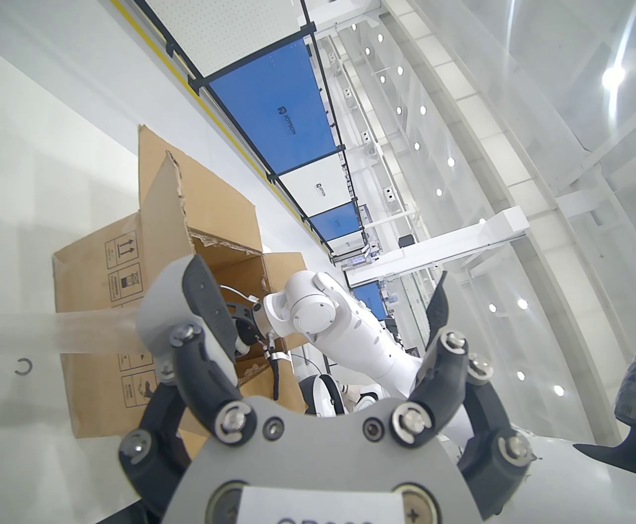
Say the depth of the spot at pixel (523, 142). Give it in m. 4.05
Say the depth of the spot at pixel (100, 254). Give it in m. 0.27
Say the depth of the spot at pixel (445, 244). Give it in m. 5.30
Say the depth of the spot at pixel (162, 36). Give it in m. 1.72
